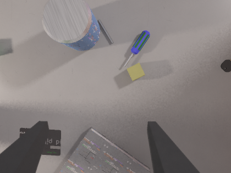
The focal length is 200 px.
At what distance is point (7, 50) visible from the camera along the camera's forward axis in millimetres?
412

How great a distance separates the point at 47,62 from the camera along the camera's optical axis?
409 millimetres

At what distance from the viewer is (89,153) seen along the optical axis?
0.40 meters

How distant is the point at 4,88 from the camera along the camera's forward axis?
0.42m

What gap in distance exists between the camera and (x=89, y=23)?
0.29 metres

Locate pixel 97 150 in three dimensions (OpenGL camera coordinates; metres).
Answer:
(-0.035, -0.125, -0.398)

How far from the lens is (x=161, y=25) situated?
394 millimetres

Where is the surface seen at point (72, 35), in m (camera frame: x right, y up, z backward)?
(-0.062, 0.075, -0.294)

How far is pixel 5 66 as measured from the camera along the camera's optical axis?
414mm

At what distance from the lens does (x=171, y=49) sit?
1.299 ft

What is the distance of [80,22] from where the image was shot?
0.29m

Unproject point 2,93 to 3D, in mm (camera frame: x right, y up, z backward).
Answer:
(-231, -13, -418)

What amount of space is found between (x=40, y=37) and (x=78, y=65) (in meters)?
0.10
